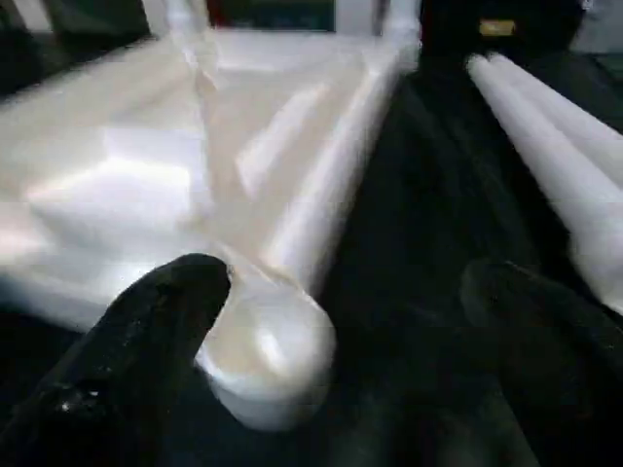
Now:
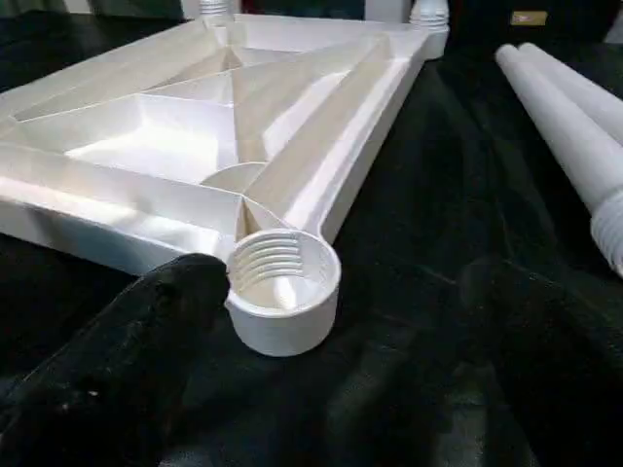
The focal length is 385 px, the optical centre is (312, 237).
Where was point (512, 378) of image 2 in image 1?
on the gripper
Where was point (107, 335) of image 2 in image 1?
on the gripper
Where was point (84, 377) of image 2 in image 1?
on the gripper
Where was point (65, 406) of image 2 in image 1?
on the gripper
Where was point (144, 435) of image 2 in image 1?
on the gripper
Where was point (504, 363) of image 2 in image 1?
on the gripper
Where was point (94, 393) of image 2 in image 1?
on the gripper
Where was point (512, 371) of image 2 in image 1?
on the gripper
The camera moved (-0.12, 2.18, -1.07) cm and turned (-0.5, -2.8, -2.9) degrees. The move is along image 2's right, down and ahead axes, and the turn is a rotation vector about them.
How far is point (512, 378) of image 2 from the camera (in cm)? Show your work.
Same point in image 1: it moves with the camera, so can't triangulate
Depth by eye ≈ 7.8 cm
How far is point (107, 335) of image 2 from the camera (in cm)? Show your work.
Same point in image 1: it moves with the camera, so can't triangulate
Depth by eye ≈ 6.9 cm
